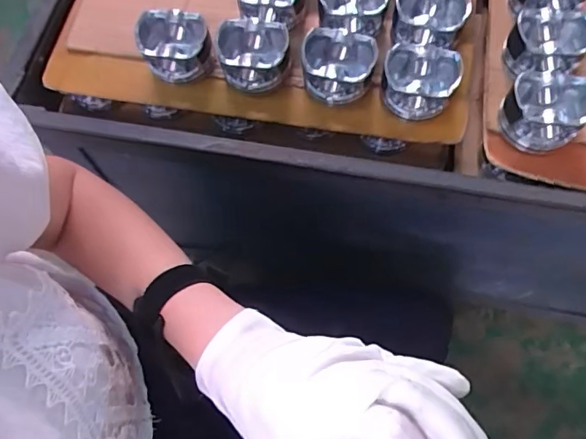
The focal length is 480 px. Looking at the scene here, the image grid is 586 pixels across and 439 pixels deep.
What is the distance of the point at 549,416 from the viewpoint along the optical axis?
3.420ft

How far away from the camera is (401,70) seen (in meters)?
0.548

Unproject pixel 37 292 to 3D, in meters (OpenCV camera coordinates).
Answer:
(-0.140, 0.040, 0.261)

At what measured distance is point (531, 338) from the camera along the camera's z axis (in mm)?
1085

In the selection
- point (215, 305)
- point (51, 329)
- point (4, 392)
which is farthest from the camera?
point (215, 305)

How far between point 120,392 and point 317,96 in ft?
1.228

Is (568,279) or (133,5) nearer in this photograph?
(133,5)

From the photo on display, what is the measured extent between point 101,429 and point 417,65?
1.543 feet

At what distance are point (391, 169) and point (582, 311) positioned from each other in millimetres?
602

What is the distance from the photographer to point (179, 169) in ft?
1.917

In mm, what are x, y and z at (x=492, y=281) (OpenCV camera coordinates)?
(335, 104, 801)

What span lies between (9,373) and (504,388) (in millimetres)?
1086

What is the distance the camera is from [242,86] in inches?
22.11

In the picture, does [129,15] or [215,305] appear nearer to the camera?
[215,305]

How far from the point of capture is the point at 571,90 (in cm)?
50.6

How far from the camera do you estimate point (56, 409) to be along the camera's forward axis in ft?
0.839

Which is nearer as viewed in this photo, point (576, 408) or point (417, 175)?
point (417, 175)

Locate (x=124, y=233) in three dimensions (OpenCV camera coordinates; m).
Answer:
(-0.127, 0.011, 0.359)

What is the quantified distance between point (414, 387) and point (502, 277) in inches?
23.39

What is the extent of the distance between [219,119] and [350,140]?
163 mm

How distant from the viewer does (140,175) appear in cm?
61.5

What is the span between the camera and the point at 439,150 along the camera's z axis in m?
0.605

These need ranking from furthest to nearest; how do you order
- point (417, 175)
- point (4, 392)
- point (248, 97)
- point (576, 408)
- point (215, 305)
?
point (576, 408) → point (248, 97) → point (417, 175) → point (215, 305) → point (4, 392)
